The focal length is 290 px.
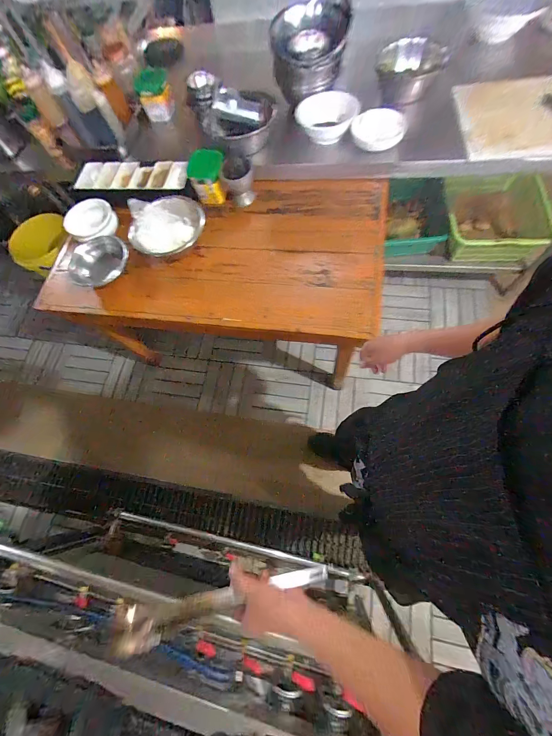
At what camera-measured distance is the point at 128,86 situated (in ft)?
3.788

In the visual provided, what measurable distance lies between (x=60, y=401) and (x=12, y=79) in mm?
1733

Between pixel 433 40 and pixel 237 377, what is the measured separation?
70.94 inches

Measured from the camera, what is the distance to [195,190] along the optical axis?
1.070 metres

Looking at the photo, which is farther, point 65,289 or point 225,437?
point 225,437

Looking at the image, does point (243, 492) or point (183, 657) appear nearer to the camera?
point (183, 657)

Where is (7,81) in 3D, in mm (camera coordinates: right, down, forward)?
(-1215, -1296, 1299)

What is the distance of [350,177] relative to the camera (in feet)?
3.502

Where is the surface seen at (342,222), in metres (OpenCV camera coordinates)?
(0.240, -0.525, 1.038)

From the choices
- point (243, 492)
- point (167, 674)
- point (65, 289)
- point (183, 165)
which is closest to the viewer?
point (167, 674)

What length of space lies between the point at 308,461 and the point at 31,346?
1.999 metres

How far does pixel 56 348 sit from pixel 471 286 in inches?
104.43

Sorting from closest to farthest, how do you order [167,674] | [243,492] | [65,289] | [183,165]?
1. [167,674]
2. [65,289]
3. [183,165]
4. [243,492]

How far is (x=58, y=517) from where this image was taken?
153.1cm

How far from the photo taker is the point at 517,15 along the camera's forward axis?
1.228 metres

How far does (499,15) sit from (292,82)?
0.961 meters

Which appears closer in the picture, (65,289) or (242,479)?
(65,289)

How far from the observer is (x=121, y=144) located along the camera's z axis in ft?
4.060

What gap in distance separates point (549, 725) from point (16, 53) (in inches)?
88.79

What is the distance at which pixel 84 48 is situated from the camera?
1.379 metres

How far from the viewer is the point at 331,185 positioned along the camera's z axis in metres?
1.067

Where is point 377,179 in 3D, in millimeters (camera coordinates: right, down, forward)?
(375, -699, 1064)

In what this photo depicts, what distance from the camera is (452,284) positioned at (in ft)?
5.669
